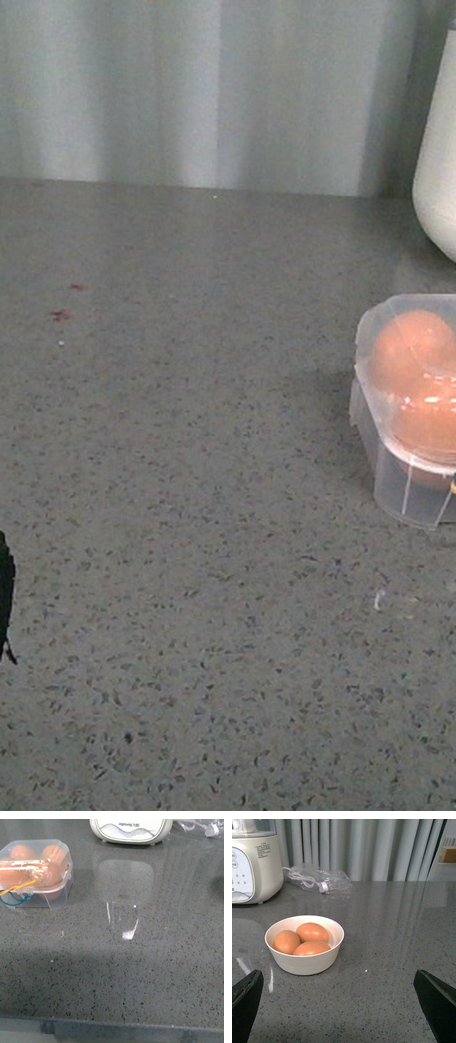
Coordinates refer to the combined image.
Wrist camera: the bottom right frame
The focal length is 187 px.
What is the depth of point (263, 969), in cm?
28.1
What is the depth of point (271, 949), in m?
0.25
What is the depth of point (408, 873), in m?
0.71
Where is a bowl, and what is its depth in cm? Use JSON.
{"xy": [304, 944], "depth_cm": 26.0}
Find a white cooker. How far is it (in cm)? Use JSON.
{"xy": [233, 861], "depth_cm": 40.8}
